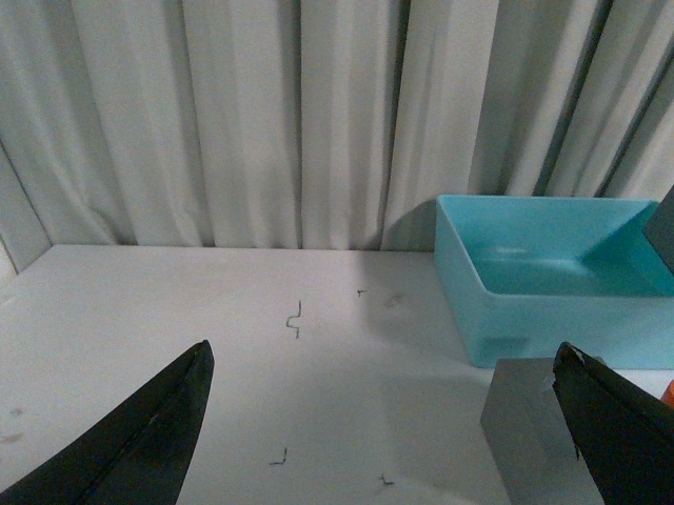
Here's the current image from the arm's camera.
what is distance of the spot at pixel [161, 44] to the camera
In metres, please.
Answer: 0.489 metres
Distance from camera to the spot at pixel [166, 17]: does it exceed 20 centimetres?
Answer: yes
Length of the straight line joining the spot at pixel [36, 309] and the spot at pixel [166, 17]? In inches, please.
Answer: 15.5 inches
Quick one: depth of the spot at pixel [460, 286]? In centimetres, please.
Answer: 48.5 centimetres
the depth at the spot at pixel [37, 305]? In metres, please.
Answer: 0.537 metres
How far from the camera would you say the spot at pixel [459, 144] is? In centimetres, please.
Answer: 55.1 centimetres
